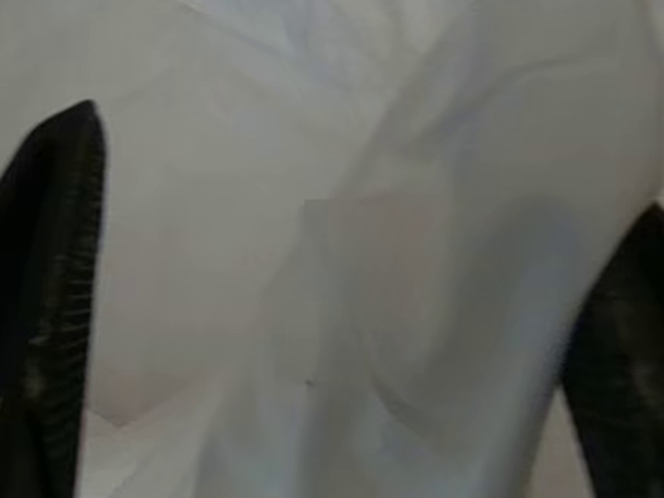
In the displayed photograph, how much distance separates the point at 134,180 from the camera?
66.1 centimetres

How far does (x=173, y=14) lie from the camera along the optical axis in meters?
0.696

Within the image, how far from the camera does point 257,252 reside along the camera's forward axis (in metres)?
0.568

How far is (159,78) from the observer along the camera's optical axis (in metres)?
0.684

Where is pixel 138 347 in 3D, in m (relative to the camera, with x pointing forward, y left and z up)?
(0.602, 0.122, -0.061)

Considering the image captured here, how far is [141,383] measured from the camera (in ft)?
1.932

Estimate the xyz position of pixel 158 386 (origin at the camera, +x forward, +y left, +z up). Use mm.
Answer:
(582, 106, -82)

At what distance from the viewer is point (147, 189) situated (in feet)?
2.140

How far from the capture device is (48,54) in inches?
31.59

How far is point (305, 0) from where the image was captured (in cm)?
54.3

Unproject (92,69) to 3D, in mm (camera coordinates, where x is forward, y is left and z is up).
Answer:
(742, 190, 141)

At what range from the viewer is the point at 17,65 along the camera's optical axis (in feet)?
2.739
